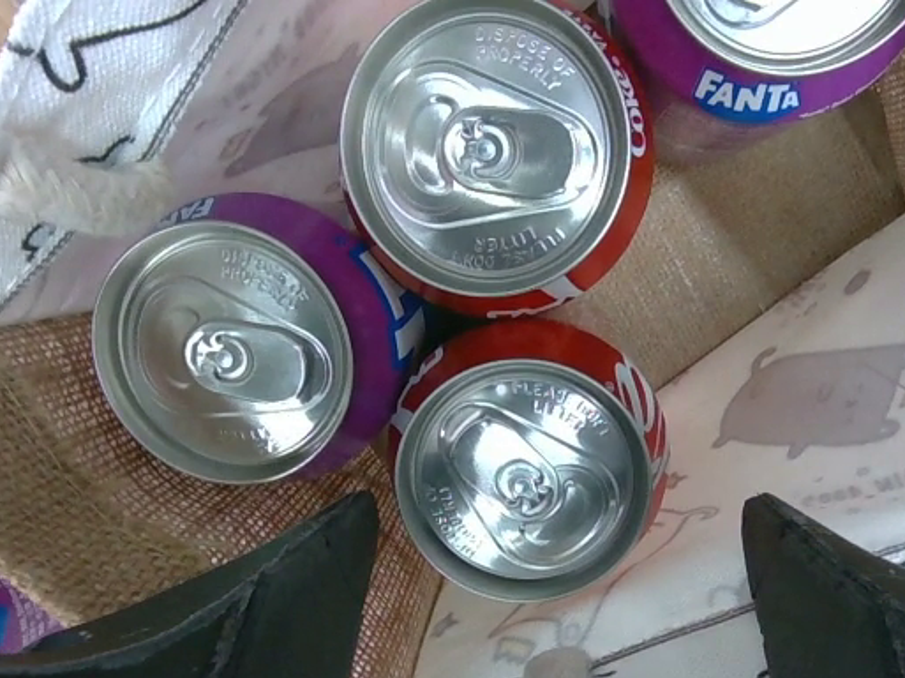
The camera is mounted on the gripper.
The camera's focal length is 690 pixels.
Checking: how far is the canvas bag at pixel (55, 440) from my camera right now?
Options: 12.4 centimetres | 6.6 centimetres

12.4 centimetres

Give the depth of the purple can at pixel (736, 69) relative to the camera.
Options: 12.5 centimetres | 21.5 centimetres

12.5 centimetres

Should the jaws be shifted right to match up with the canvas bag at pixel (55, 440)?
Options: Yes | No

No

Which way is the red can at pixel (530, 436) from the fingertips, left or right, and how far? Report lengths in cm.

0.6 centimetres to the left.

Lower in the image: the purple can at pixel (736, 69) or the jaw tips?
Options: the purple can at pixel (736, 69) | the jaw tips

the jaw tips

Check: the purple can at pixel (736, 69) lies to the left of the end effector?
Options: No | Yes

No

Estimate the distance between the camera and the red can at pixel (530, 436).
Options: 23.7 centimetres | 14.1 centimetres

14.1 centimetres

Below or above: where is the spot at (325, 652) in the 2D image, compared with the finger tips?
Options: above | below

below

